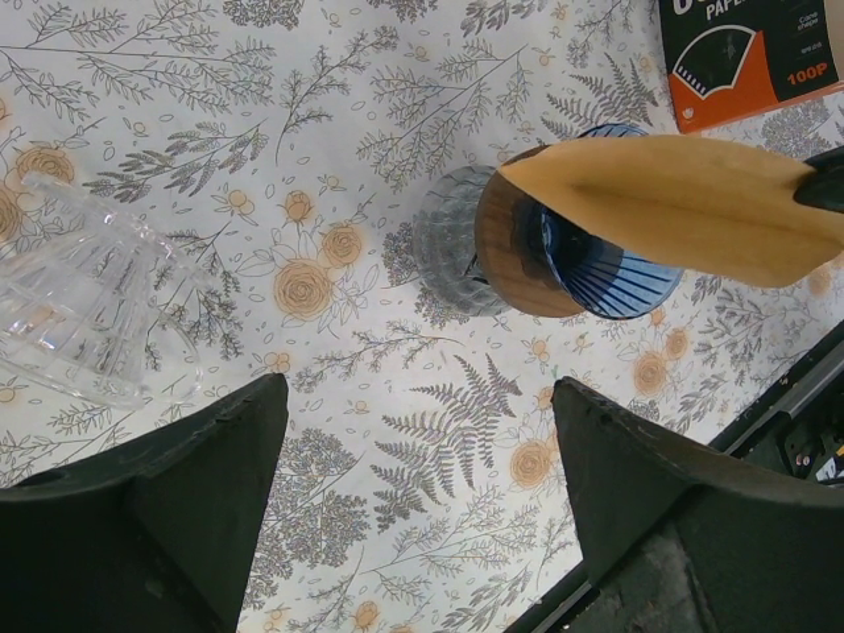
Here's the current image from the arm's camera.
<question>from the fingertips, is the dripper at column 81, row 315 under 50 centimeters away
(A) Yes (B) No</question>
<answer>A</answer>
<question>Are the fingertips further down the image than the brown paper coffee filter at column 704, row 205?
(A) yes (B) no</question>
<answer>A</answer>
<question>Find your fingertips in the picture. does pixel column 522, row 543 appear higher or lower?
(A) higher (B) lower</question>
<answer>B</answer>
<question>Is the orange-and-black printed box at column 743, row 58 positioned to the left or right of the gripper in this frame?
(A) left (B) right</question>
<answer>B</answer>
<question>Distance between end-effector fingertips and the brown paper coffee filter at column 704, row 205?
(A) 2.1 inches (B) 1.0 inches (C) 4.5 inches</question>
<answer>C</answer>
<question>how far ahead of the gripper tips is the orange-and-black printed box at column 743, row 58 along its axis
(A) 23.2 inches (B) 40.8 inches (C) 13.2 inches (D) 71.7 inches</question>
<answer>C</answer>
